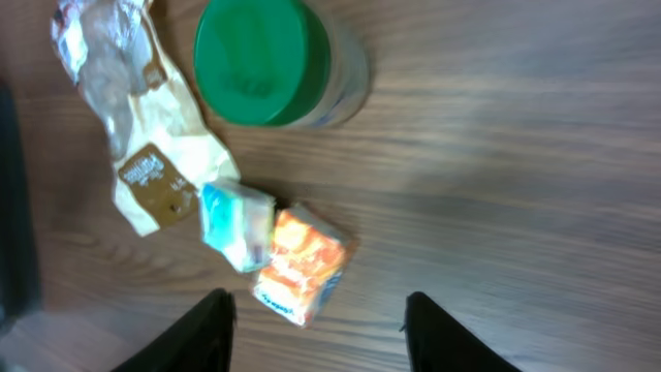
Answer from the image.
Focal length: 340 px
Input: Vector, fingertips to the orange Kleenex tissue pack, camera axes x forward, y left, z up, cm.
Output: 13.3, 2.1, -3.0
